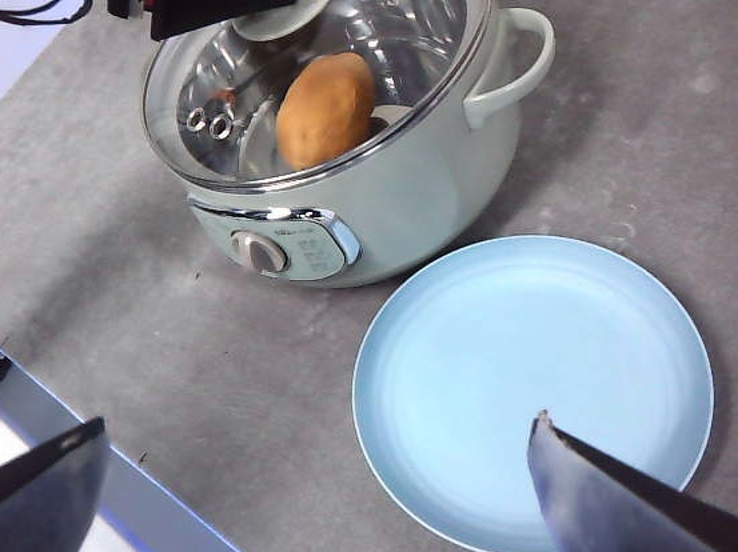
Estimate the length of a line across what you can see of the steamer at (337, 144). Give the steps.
Physical span ≈ 24.4 cm
Edge pixels: (151, 144), (517, 144)
Apparent span = 517 - 151 = 366 px
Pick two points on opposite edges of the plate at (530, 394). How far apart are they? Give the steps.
Physical span ≈ 20.0 cm
Edge pixels: (376, 476), (683, 305)
Apparent span = √((683 - 376)² + (476 - 305)²) = 351 px
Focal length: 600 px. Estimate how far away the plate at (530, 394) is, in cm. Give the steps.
Distance from the camera = focal length · physical span / apparent span = 600 · 20.0 / 351 = 34.2 cm
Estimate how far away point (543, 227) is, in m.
0.419
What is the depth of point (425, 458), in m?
0.373
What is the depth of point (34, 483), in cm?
9.9
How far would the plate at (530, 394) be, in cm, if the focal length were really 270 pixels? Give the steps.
Distance from the camera = focal length · physical span / apparent span = 270 · 20.0 / 351 = 15.4 cm
